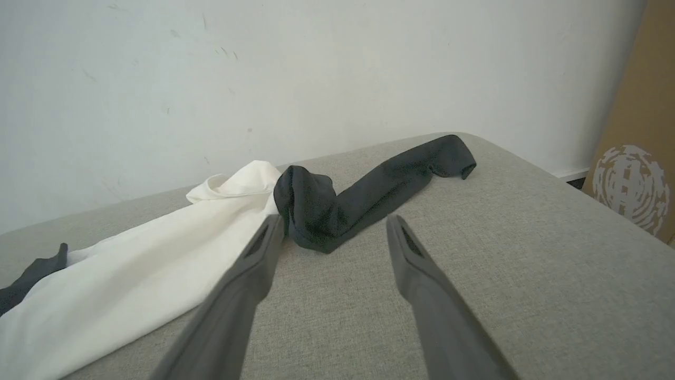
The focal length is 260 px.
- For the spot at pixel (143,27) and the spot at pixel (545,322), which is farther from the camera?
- the spot at pixel (143,27)
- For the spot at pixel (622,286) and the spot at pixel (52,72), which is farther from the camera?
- the spot at pixel (52,72)
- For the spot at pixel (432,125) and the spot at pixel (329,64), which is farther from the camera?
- the spot at pixel (432,125)
